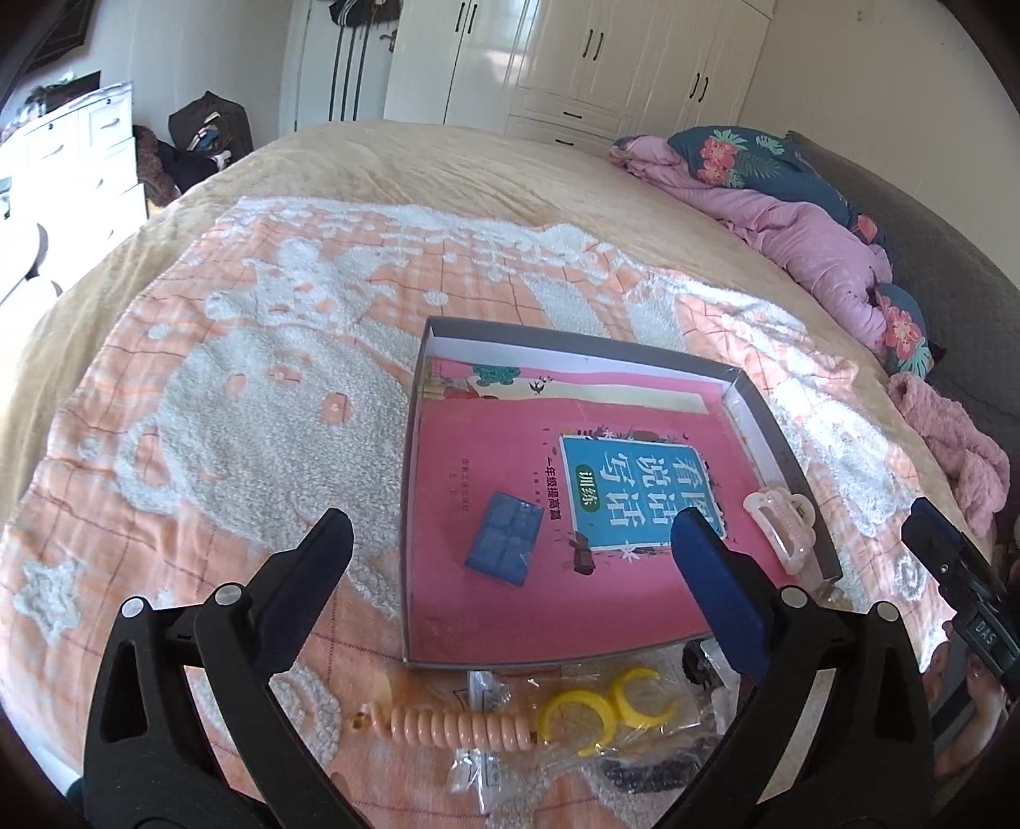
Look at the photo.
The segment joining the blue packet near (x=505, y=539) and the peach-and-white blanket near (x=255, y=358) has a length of 9.2 inches.
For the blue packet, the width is 1.1 inches.
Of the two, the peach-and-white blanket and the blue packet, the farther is the peach-and-white blanket.
